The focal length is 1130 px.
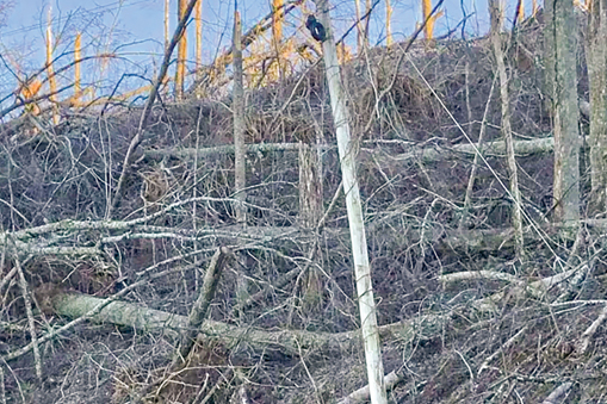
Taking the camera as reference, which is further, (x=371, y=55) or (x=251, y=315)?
(x=371, y=55)

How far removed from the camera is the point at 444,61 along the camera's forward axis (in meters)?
26.4

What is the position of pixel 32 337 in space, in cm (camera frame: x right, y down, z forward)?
(-513, 256, 2099)

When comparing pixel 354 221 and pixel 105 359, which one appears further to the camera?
pixel 105 359

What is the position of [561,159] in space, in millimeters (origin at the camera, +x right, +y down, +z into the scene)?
(3940, -633, 18130)

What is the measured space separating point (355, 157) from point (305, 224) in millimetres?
3247

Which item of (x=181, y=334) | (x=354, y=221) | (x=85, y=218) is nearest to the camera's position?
(x=354, y=221)

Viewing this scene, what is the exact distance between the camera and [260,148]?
22773 millimetres

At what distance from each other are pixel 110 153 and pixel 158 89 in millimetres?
1946

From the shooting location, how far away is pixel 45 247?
21413 millimetres

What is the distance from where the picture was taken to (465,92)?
24523 millimetres

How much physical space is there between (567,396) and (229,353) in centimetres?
682

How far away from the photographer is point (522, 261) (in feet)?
56.5

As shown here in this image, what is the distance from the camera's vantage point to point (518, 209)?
690 inches

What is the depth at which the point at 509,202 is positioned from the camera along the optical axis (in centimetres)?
1941

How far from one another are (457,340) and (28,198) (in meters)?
11.6

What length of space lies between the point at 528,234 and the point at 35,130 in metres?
12.2

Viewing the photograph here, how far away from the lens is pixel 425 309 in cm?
1756

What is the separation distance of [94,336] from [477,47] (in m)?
11.6

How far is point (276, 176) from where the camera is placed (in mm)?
22373

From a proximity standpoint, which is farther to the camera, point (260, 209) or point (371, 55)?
point (371, 55)

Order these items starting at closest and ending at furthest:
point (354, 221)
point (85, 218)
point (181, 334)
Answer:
point (354, 221), point (181, 334), point (85, 218)

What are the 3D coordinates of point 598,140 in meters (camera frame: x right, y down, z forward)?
(4.53, -0.93, 18.32)
